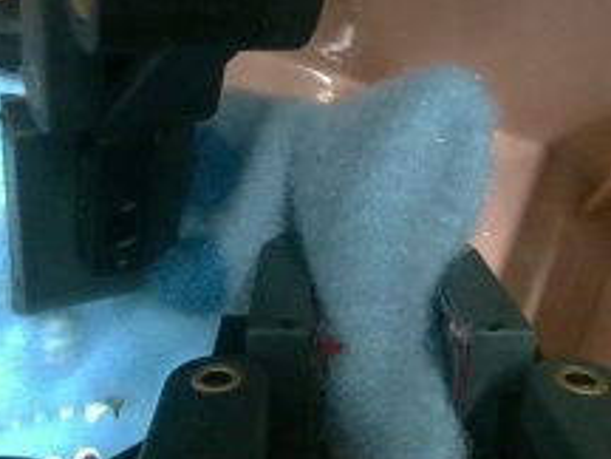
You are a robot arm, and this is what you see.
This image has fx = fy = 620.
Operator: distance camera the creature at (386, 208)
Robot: 8.5 cm
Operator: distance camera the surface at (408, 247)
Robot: 8.6 cm
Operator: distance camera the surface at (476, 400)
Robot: 7.5 cm
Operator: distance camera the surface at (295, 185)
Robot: 9.5 cm
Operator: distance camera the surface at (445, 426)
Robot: 7.6 cm
